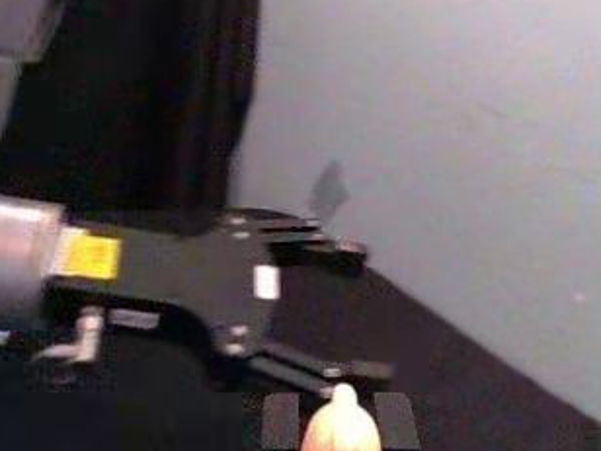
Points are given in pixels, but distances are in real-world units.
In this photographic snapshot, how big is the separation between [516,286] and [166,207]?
0.514 metres

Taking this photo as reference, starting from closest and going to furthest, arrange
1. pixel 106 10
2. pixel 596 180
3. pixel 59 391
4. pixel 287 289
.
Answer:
pixel 59 391, pixel 596 180, pixel 287 289, pixel 106 10

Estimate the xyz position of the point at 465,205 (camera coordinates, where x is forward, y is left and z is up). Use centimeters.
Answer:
(64.1, -13.7, 1.7)

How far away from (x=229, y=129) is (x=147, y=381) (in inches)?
20.40

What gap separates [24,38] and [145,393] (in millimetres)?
304

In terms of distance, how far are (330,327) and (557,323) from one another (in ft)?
0.570

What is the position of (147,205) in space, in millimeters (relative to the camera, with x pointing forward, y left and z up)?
(1005, 200, 27)

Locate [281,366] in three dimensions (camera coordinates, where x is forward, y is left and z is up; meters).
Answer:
(0.316, 0.008, -0.057)

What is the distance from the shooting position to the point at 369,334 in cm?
62.1

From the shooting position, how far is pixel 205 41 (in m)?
0.916

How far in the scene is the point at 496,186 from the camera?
2.002 ft

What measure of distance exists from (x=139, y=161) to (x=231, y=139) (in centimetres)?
12.0

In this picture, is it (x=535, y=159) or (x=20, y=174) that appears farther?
(x=20, y=174)

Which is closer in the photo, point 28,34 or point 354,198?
point 28,34

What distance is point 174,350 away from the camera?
0.552 metres

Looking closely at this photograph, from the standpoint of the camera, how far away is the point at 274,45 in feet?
2.976

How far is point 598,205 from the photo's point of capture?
1.729ft

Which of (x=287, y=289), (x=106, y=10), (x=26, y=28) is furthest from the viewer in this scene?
(x=106, y=10)

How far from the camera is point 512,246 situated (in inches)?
23.62

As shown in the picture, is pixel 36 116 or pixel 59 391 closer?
pixel 59 391

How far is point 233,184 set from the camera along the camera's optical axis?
1.027m

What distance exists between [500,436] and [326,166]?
39.2cm

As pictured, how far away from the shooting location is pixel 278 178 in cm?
91.7
